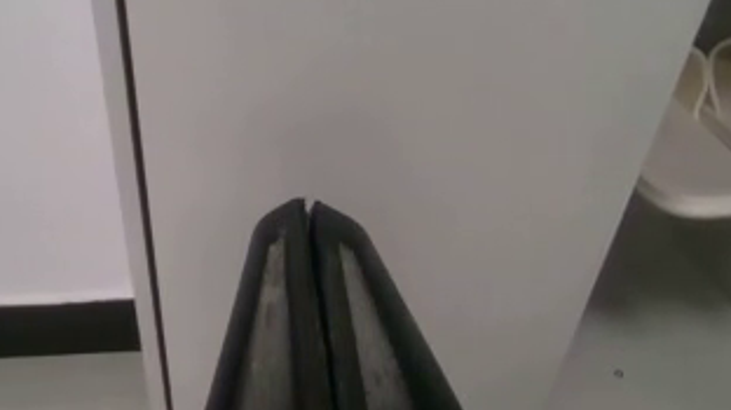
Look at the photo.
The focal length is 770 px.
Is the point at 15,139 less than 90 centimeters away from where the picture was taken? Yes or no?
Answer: Yes.
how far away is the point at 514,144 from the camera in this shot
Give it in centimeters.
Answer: The camera is 35.5 centimeters from the point at 514,144.
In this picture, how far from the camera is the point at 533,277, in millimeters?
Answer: That's 411 millimeters.
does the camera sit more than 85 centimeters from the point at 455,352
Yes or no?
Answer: No.
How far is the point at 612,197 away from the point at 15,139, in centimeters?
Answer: Best guess: 45.2 centimeters.
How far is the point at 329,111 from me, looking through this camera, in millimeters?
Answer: About 321 millimeters from the camera.
